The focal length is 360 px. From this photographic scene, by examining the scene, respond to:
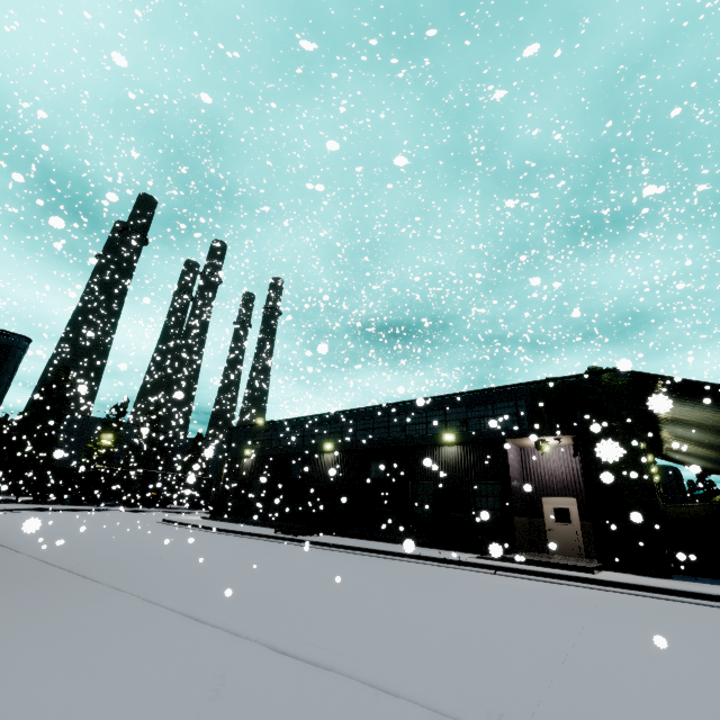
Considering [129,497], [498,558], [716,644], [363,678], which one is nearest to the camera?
[363,678]

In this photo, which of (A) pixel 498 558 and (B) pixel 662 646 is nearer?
(B) pixel 662 646

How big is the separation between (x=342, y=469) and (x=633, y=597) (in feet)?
52.8

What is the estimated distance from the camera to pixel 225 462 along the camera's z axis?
105 ft

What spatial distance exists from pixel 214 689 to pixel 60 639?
6.90ft

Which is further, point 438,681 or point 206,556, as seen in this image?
point 206,556

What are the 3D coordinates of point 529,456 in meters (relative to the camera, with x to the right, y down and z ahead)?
(8.75, 4.97, 18.61)

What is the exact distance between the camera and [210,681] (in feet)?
10.2

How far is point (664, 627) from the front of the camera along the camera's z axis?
7.16 metres

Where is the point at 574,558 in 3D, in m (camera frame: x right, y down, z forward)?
(9.16, 8.48, 15.38)

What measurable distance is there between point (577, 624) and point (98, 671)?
7.81m

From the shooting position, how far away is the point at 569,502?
55.7ft

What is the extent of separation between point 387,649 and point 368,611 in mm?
2012

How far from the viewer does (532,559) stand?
1364 cm

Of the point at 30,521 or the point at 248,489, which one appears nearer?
the point at 30,521

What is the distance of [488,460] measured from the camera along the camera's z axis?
703 inches

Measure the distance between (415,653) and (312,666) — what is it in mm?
2015

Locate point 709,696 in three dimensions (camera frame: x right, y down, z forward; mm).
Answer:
(4044, 3901, 4168)

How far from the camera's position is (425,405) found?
21.2m

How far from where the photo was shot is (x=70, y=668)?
10.5ft

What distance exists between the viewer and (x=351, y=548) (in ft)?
54.3

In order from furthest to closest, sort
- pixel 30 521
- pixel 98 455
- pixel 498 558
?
1. pixel 98 455
2. pixel 498 558
3. pixel 30 521

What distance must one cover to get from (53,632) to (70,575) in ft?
12.2
